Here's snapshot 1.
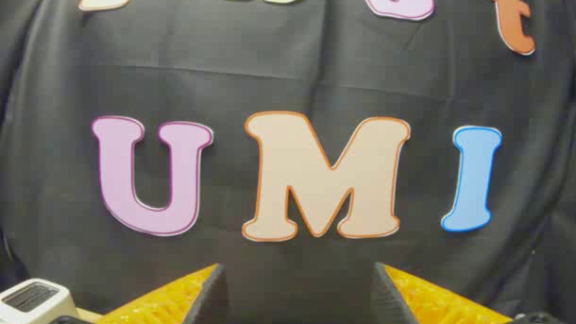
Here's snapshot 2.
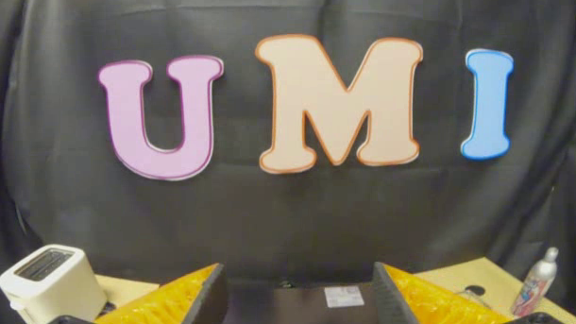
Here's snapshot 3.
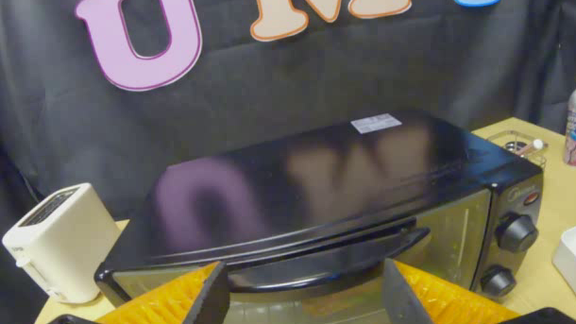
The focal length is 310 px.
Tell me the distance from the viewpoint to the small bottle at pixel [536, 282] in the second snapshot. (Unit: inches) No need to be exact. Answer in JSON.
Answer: {"answer_in": 17}
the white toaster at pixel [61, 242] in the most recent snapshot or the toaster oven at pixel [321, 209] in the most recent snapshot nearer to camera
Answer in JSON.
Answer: {"answer": "toaster oven"}
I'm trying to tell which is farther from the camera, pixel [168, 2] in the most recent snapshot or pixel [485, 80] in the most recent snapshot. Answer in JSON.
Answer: {"answer": "pixel [485, 80] in the most recent snapshot"}
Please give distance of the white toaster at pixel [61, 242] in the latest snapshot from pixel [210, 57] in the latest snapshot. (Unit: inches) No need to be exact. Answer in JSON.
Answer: {"answer_in": 19}
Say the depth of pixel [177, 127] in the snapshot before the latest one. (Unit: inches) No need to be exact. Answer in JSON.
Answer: {"answer_in": 24}
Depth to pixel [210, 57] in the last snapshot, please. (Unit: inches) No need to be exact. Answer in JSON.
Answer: {"answer_in": 23}
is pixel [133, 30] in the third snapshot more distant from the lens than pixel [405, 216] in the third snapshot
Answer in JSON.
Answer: {"answer": true}
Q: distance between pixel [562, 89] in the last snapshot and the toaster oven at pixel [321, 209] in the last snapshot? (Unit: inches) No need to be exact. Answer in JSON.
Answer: {"answer_in": 40}
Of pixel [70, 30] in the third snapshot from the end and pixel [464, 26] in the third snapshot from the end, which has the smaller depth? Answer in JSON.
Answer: {"answer": "pixel [70, 30] in the third snapshot from the end"}
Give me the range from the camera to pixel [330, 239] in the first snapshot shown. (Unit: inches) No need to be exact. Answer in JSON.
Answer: {"answer_in": 26}
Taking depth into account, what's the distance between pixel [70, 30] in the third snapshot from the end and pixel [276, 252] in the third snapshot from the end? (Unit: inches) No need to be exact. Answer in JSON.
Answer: {"answer_in": 32}
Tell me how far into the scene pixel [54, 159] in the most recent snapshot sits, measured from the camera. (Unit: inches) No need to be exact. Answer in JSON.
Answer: {"answer_in": 25}
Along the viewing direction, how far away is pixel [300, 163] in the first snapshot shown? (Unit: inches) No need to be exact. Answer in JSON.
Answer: {"answer_in": 25}
